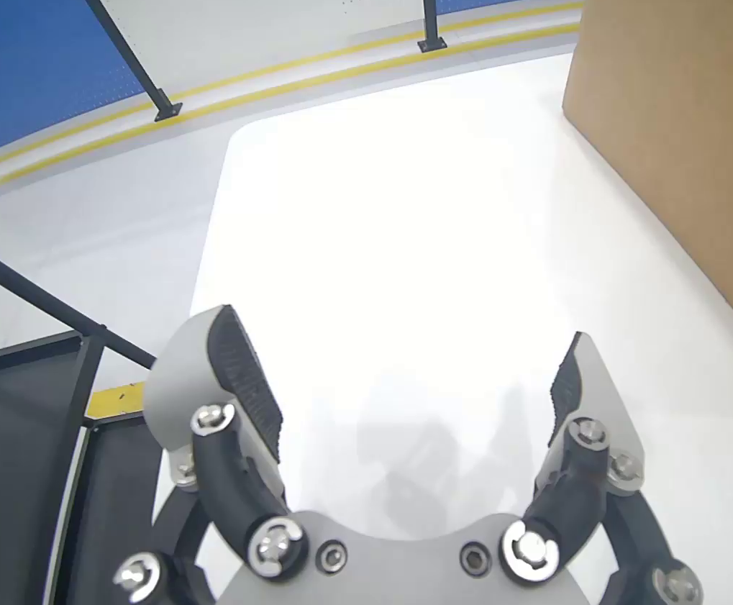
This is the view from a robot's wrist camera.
Depth comparison of the point at (389, 57) and the point at (637, 197): the farther is the point at (389, 57).
The estimated depth of the point at (68, 79) from the camera is 176 cm.
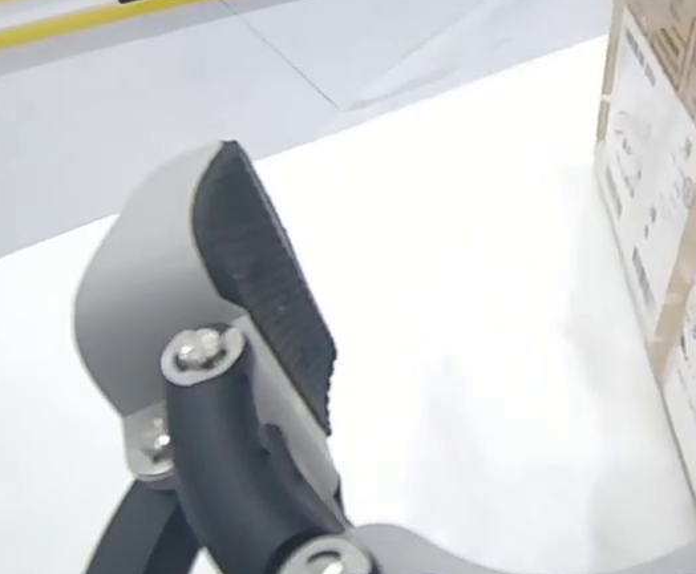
Depth comparison of the point at (415, 569) and the point at (68, 493): the farther is the point at (68, 493).
The estimated depth of the point at (175, 343) from the camera is 9 cm.
